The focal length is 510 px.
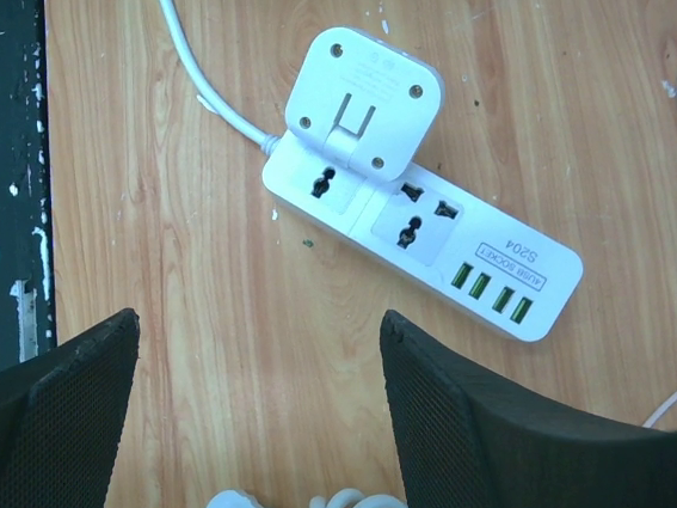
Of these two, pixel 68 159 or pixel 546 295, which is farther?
pixel 68 159

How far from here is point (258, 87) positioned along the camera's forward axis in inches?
11.74

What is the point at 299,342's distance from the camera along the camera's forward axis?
28.3 cm

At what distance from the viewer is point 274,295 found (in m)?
0.29

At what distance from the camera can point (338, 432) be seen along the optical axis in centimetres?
27.7

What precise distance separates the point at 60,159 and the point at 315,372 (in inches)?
7.91

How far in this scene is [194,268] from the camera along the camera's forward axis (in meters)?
0.29

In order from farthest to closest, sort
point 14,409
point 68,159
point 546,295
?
point 68,159 > point 546,295 > point 14,409

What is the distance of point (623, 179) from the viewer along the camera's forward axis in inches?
11.28

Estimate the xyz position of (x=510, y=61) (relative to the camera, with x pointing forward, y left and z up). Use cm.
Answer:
(29.5, -9.4, 10.6)

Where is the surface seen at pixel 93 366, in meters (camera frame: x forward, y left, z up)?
(0.108, 0.054, -0.025)

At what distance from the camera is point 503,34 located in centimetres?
29.7

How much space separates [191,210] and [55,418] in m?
0.21

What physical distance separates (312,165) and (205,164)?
0.240ft

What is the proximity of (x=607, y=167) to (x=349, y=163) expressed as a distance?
14.1 cm

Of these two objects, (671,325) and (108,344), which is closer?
(108,344)

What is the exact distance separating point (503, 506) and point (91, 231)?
11.16 inches

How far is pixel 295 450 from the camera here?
0.28 metres

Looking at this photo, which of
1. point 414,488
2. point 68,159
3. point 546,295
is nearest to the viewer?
point 414,488

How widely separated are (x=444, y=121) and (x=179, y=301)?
0.18 m

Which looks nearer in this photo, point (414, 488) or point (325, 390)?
point (414, 488)

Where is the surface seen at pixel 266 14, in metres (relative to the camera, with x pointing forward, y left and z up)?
(0.303, 0.043, 0.143)

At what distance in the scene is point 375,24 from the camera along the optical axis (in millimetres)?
300
